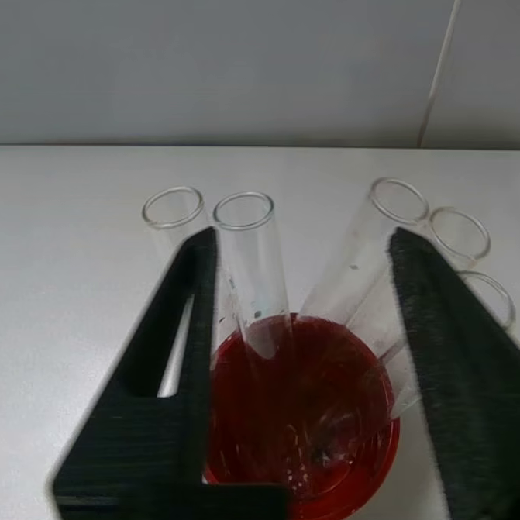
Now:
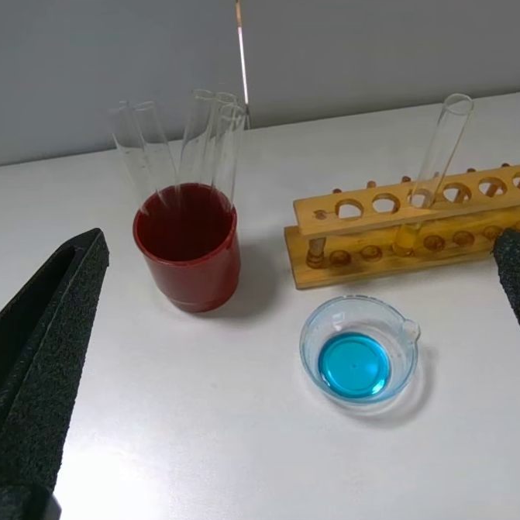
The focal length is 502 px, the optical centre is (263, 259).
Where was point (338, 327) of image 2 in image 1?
out of view
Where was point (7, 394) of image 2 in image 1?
on the gripper
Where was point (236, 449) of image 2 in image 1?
out of view
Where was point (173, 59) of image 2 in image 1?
[318, 24]
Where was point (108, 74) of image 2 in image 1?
[201, 38]
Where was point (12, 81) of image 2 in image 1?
[42, 32]
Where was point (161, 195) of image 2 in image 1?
[255, 335]
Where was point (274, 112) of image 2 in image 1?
[467, 127]
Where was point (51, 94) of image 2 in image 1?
[106, 59]
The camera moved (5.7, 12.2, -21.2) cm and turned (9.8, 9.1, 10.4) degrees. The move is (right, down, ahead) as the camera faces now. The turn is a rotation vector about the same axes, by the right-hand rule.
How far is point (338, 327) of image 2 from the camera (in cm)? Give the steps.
In image 1: out of view, so can't triangulate
Estimated depth ≈ 43.4 cm
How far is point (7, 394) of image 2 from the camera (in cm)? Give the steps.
In image 1: it moves with the camera, so can't triangulate
Estimated depth ≈ 7.5 cm
